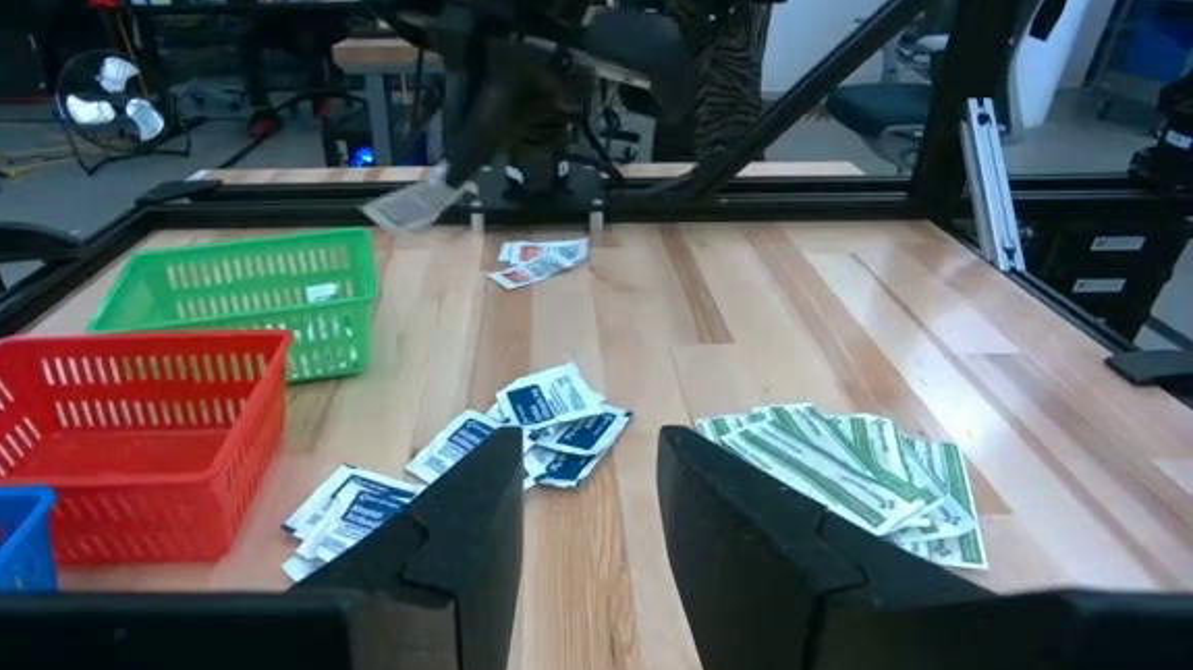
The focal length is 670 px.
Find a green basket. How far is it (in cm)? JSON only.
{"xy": [291, 283], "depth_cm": 46.9}
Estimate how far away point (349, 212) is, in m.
0.630
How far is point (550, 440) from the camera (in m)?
0.346
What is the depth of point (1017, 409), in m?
0.369
